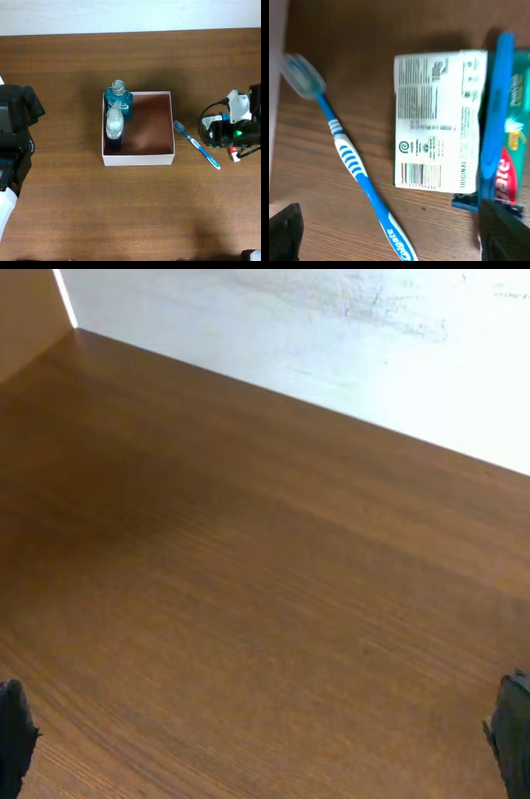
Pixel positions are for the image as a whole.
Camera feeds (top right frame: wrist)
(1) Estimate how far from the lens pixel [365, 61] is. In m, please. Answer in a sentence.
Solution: Pixel [365, 61] has a depth from the camera of 0.182 m.
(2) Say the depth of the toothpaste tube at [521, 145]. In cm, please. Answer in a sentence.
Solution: From where the picture was taken, the toothpaste tube at [521, 145] is about 15.1 cm away.
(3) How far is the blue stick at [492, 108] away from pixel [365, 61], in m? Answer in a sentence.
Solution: The segment joining the blue stick at [492, 108] and pixel [365, 61] has a length of 0.099 m.
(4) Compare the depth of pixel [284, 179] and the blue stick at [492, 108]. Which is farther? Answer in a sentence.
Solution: Looking at pixel [284, 179] and the blue stick at [492, 108], the one further back is pixel [284, 179].
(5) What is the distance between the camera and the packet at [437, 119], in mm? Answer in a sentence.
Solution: Along the camera's viewing axis, the packet at [437, 119] is 145 mm out.
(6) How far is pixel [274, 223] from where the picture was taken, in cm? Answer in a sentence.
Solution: In this image, the depth of pixel [274, 223] is roughly 7.2 cm.
